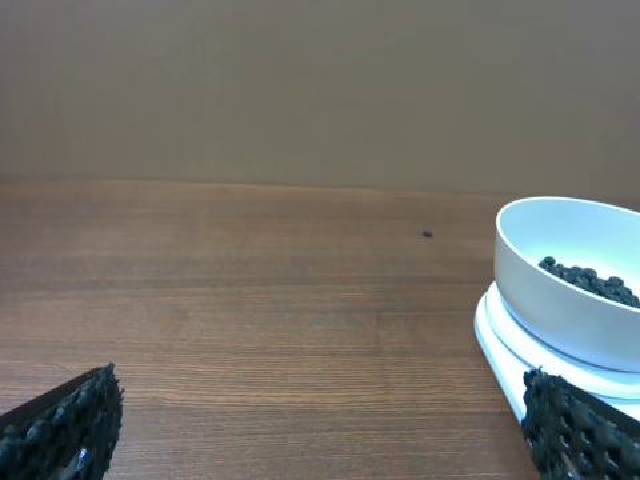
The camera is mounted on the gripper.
proximity winner the spot at (116, 227) vs the spot at (211, 271): The spot at (211, 271).
camera range to the spot at (483, 386): 31.9 centimeters.
distance the spot at (338, 23) to the spot at (46, 275): 42.2 centimeters.
distance camera to the spot at (46, 275): 40.5 centimeters.
the spot at (82, 410) depth (from camera): 8.2 centimeters.
direct distance the spot at (211, 271)–the spot at (483, 386): 26.4 centimeters.
